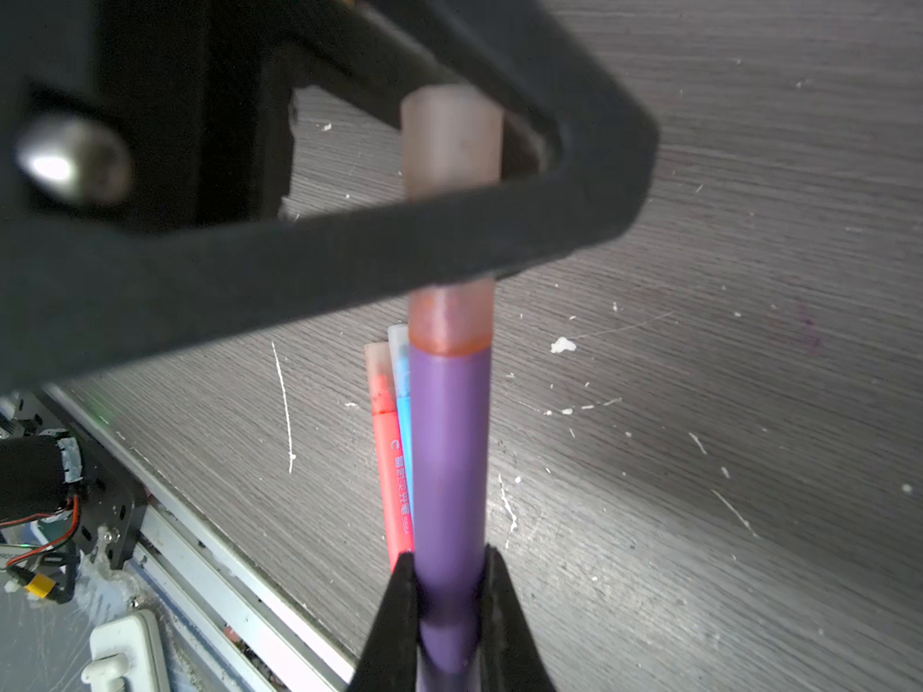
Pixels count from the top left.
Is the orange thick plastic marker @ (377, 354) to the gripper's left or to its right? Use a full sentence. -> To bring the tool in line with the orange thick plastic marker @ (377, 354), nudge it left.
In the direction the gripper is pointing, how far off is the orange thick plastic marker @ (377, 354)? Use a full sentence. -> Projected onto the approach axis, the distance from the fingertips to the orange thick plastic marker @ (377, 354) comes to 12.2 cm.
